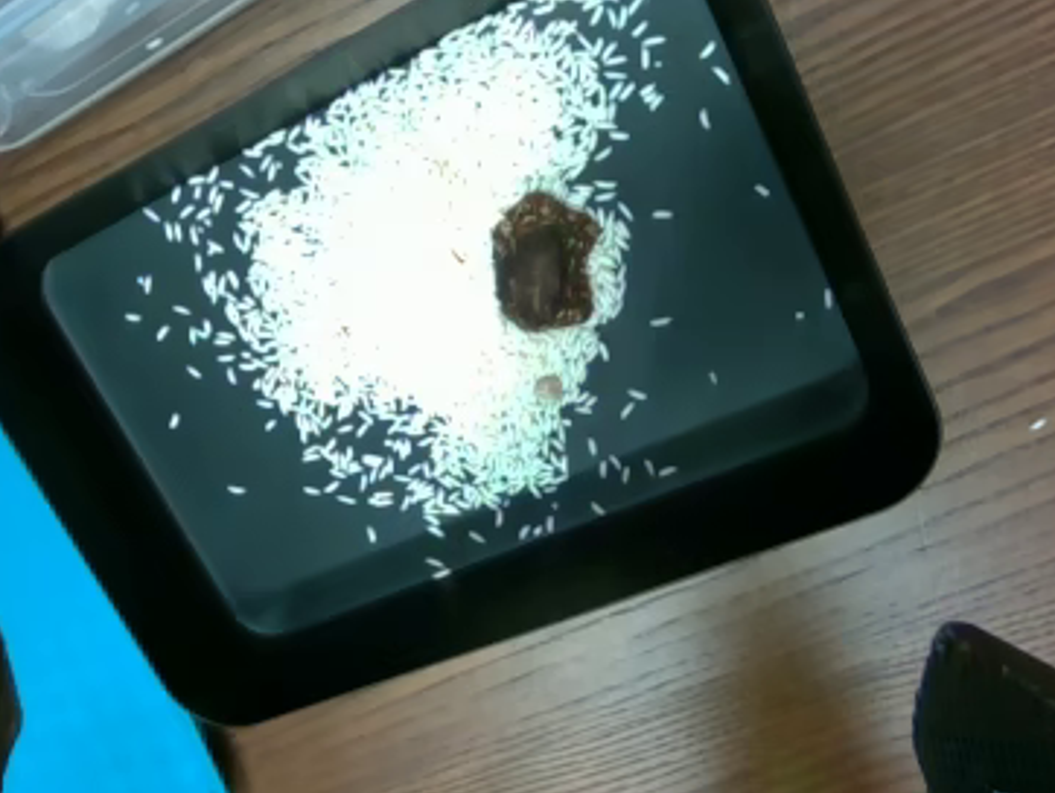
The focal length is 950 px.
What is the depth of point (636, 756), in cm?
36.0
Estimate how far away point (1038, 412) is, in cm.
29.9
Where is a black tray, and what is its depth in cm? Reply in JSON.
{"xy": [278, 619], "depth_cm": 37.0}
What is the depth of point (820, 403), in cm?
31.0
